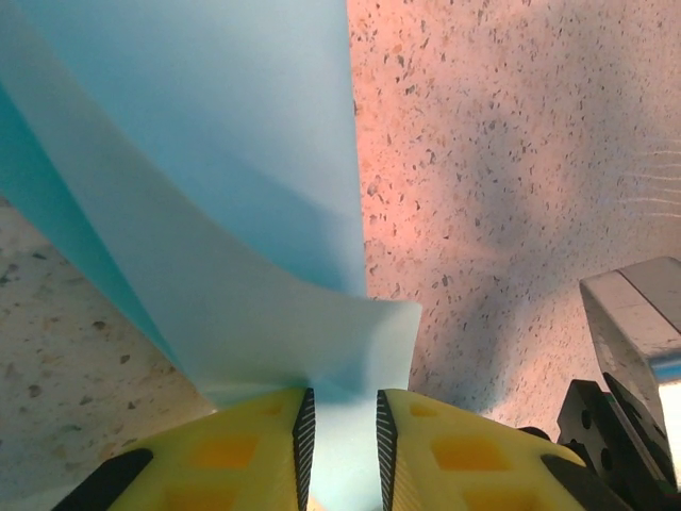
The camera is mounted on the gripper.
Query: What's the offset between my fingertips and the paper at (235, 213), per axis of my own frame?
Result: 2.1cm left, 4.5cm up, 0.4cm forward
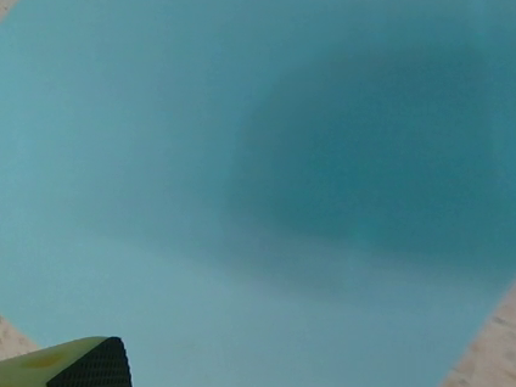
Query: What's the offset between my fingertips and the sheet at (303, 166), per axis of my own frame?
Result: 1.1cm left, 0.8cm up, 7.6cm forward
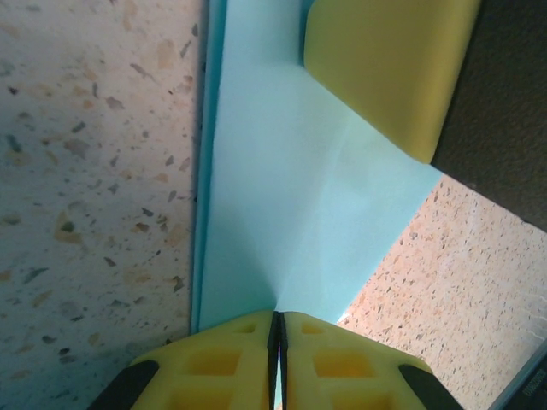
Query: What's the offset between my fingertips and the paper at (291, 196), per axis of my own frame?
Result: 0.3cm right, 3.4cm up, 1.2cm forward
